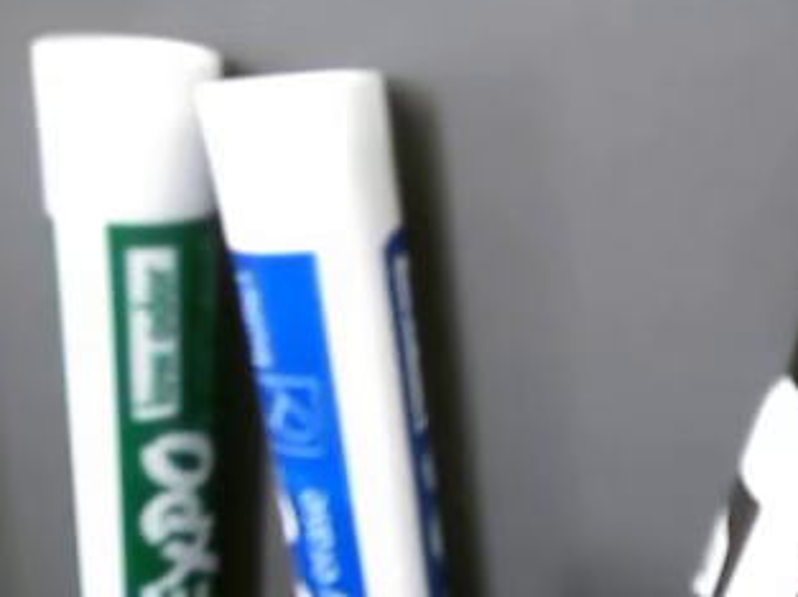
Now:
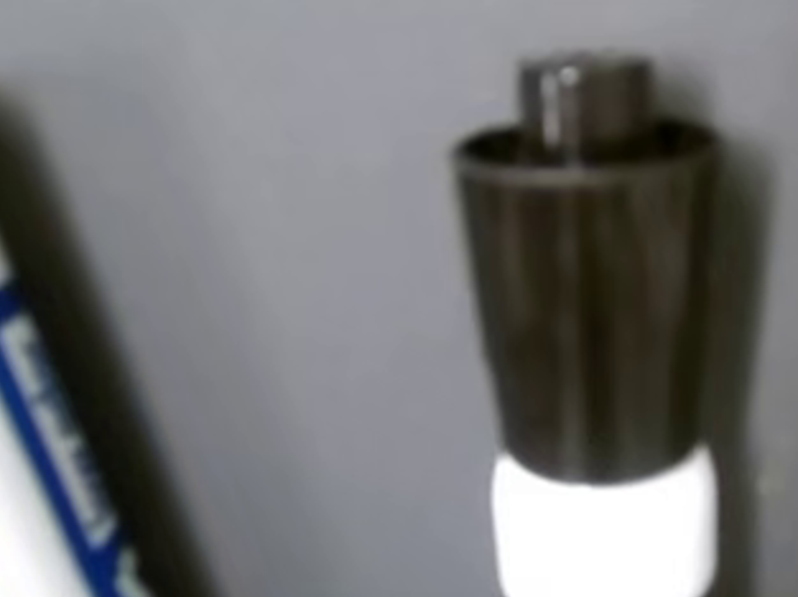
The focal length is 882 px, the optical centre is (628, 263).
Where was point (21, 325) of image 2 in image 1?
[405, 260]
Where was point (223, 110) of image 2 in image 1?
[582, 129]
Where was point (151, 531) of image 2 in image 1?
[443, 435]
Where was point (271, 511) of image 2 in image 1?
[538, 434]
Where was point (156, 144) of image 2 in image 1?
[526, 145]
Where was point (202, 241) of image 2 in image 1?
[541, 220]
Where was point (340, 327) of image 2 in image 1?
[628, 299]
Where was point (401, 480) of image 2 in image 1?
[646, 425]
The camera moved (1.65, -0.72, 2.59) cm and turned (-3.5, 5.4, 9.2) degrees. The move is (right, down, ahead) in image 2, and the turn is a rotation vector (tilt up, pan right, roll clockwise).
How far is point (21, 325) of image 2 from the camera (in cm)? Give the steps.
In image 1: (405, 260)
Lens distortion: small
With the camera's turn undone = (405, 260) rotated by (3.5, -5.4, -9.2) degrees = (312, 249)
Disparity in x = 312 − 21 = 291 px
Pixels from centre = 312 − 628 = -316 px
Depth = (focal length × move right − pixels from centre × move ahead) / disparity = (882 × 1.65 − (-316) × 2.59) / 291 = (1455.3 − (-818.44)) / 291 = 2273.74 / 291 = 7.8 cm
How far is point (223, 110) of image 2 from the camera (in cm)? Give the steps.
In image 1: (582, 129)
Lens distortion: small
With the camera's turn undone = (582, 129) rotated by (3.5, -5.4, -9.2) degrees = (472, 88)
Disparity in x = 472 − 223 = 249 px
Pixels from centre = 472 − 628 = -156 px
Depth = (focal length × move right − pixels from centre × move ahead) / disparity = (882 × 1.65 − (-156) × 2.59) / 249 = (1455.3 − (-404.04)) / 249 = 1859.34 / 249 = 7.5 cm
